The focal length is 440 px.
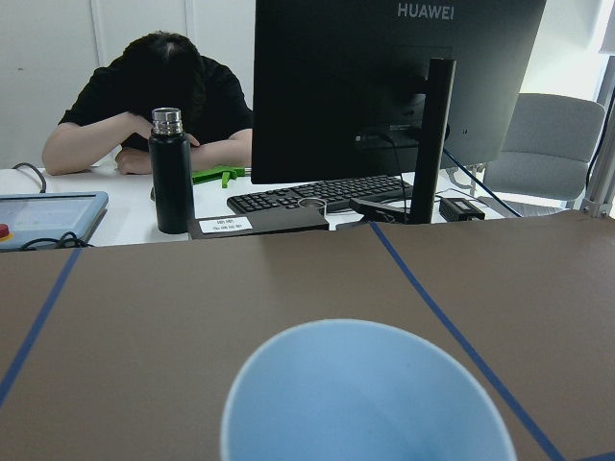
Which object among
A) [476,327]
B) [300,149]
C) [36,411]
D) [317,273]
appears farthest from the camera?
[300,149]

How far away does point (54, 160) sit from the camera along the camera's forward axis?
1068 millimetres

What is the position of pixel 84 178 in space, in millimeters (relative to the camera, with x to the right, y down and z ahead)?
(-542, -123, 1074)

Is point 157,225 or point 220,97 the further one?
point 220,97

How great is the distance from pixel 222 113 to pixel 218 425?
989 mm

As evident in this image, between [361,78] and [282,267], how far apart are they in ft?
1.08

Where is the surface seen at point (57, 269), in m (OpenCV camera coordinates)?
(-0.290, 0.047, 0.512)

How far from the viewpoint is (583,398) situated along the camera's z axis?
14.31 inches

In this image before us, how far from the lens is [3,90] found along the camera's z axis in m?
2.00

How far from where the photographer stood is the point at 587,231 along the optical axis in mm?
659

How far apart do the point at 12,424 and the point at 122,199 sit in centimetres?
70.0

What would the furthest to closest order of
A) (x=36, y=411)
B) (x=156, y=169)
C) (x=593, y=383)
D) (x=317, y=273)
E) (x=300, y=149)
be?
(x=156, y=169)
(x=300, y=149)
(x=317, y=273)
(x=593, y=383)
(x=36, y=411)

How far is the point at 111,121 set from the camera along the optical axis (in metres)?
1.07

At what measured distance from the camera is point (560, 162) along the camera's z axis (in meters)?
1.79

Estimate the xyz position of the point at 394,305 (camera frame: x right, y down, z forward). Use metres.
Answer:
(0.092, 0.082, 0.472)

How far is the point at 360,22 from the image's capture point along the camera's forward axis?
63.1cm

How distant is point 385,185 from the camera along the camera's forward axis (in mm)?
1037

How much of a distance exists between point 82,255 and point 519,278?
531 millimetres

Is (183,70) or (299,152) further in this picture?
(183,70)

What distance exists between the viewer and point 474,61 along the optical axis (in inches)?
29.02

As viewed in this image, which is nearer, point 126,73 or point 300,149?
point 300,149

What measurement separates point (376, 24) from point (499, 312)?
43.4 centimetres

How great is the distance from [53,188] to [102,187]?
0.345 ft
